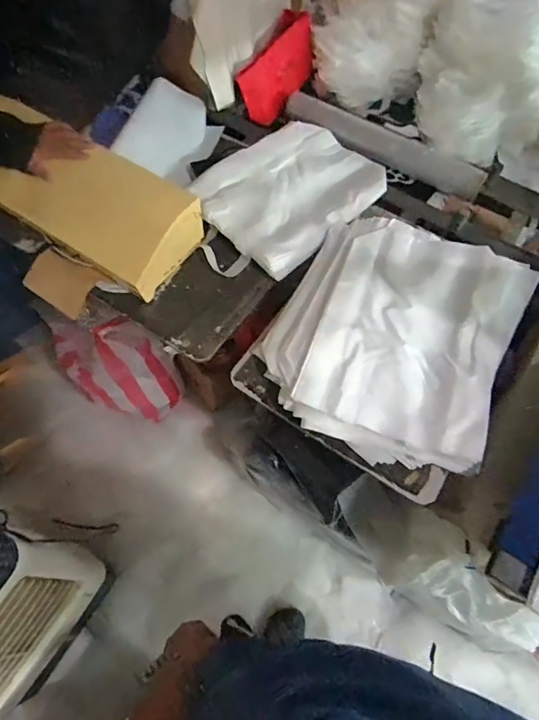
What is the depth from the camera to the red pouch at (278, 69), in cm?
107.9
